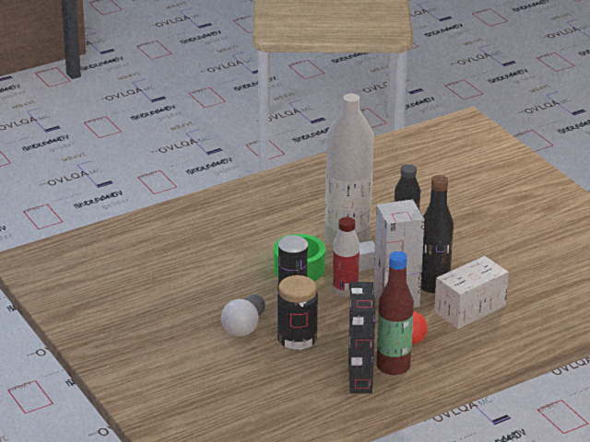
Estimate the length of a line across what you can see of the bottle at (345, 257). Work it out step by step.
Actual size: about 4.7 cm
Edge pixels: (333, 257), (359, 257)
Size in pixels = 359 - 333 = 26 px
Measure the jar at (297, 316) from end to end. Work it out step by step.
Actual size: about 13.1 cm
Edge pixels: (297, 275), (297, 349)
Size in pixels = 349 - 275 = 74 px
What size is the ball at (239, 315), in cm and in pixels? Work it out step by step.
Actual size: about 6.4 cm
Edge pixels: (239, 299), (239, 335)
Size in pixels = 335 - 299 = 36 px
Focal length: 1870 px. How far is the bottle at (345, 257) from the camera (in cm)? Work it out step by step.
Depth = focal length * actual size / size in pixels = 1870 * 4.7 / 26 = 338.0 cm
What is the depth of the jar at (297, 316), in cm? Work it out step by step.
Depth = focal length * actual size / size in pixels = 1870 * 13.1 / 74 = 331.0 cm
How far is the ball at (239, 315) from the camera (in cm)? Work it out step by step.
Depth = focal length * actual size / size in pixels = 1870 * 6.4 / 36 = 332.4 cm
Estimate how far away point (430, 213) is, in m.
3.38
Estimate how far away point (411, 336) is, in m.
3.23
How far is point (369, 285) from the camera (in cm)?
317.2
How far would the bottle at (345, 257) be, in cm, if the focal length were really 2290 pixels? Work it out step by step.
Depth = focal length * actual size / size in pixels = 2290 * 4.7 / 26 = 414.0 cm
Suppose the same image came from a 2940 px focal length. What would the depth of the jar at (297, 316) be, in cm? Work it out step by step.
Depth = focal length * actual size / size in pixels = 2940 * 13.1 / 74 = 520.5 cm
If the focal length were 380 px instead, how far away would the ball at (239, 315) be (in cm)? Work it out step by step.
Depth = focal length * actual size / size in pixels = 380 * 6.4 / 36 = 67.6 cm
